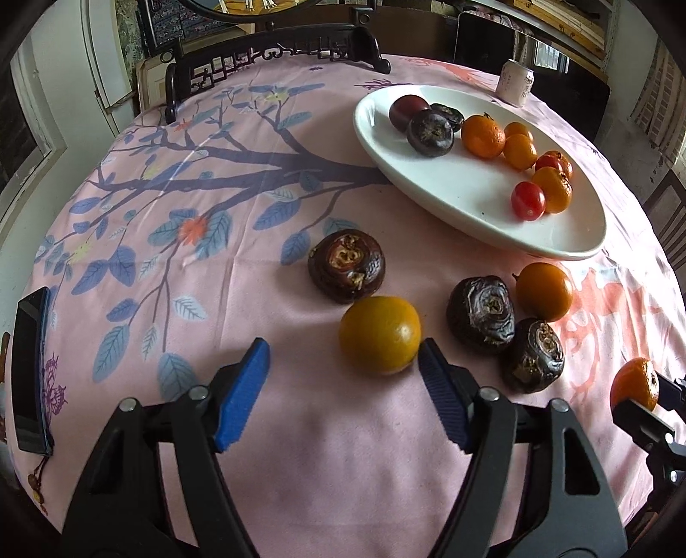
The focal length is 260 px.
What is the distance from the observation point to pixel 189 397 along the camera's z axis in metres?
0.066

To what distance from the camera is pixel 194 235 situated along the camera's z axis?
6.42 inches

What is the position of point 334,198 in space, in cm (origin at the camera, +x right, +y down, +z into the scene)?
(-0.6, -5.1, 18.0)

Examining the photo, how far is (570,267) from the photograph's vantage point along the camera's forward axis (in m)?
0.155

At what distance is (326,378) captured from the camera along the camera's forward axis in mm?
118

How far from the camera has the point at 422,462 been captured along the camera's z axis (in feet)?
0.314

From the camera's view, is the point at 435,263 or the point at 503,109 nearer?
the point at 435,263

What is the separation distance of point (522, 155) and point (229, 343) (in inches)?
10.88

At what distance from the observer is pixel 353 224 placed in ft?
0.551

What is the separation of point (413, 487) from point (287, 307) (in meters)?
0.113

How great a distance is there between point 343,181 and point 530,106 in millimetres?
502

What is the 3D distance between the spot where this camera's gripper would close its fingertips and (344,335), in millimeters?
23

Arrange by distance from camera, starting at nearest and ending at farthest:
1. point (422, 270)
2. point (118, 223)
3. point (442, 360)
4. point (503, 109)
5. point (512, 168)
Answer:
point (442, 360), point (422, 270), point (118, 223), point (512, 168), point (503, 109)

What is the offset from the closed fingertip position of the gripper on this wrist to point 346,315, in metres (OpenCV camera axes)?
(0.002, -0.016, -0.018)

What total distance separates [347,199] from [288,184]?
0.157 ft

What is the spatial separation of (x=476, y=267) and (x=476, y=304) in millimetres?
41

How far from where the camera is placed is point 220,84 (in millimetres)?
342

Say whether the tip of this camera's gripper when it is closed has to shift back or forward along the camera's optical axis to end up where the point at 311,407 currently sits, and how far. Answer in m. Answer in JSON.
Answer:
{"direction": "back", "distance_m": 0.020}

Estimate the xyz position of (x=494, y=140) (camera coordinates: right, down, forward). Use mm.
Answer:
(136, -118, 187)

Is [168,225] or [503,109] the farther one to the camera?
[503,109]

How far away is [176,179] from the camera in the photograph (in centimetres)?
20.3

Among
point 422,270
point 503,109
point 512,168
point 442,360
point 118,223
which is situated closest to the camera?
point 442,360

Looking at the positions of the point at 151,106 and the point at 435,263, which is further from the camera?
the point at 151,106

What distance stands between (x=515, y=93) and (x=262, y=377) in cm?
55.8

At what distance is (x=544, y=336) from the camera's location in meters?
0.109

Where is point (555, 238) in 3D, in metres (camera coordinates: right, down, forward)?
(0.170, -0.027, 0.160)

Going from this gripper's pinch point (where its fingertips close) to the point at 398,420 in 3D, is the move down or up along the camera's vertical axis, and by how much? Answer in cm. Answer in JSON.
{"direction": "down", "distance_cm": 3.4}
